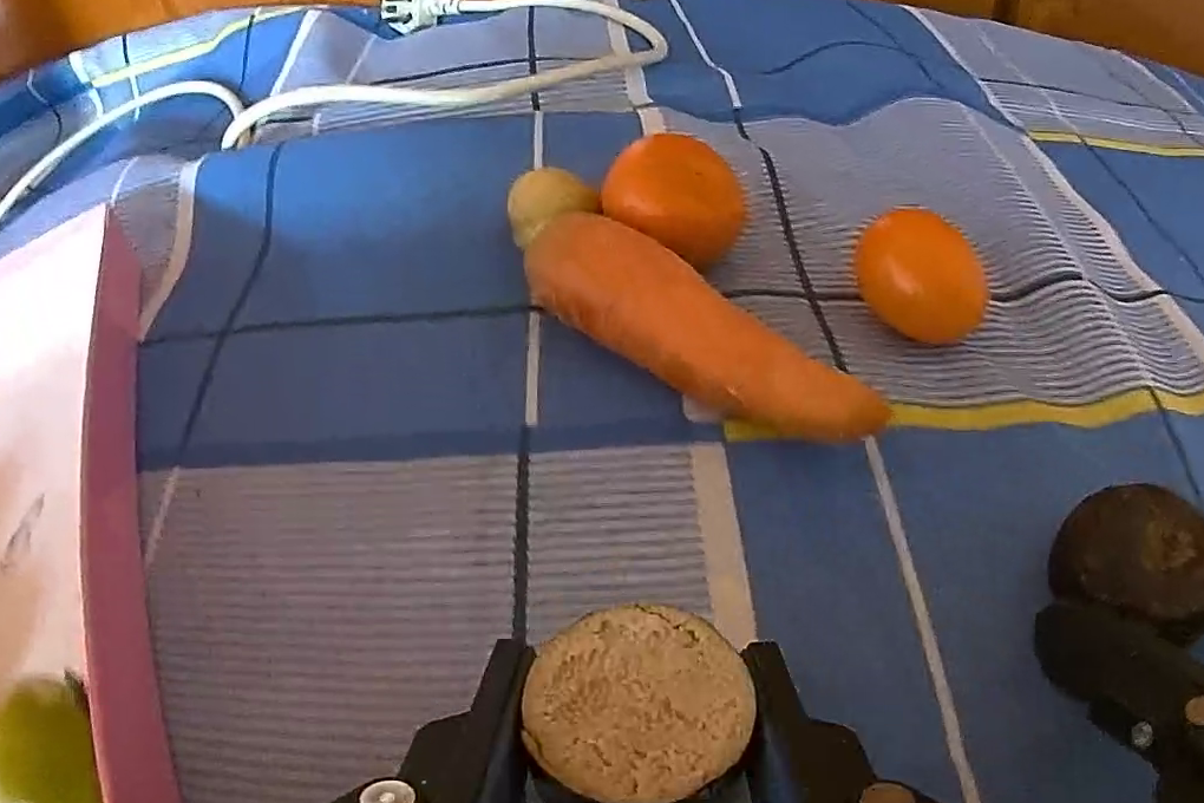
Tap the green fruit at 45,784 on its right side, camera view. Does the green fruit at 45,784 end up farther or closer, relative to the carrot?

farther

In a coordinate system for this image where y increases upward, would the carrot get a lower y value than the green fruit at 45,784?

no

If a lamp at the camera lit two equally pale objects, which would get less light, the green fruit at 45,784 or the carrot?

the carrot

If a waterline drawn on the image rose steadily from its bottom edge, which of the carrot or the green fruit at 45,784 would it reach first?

the green fruit

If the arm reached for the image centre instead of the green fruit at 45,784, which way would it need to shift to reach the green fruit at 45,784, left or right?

left

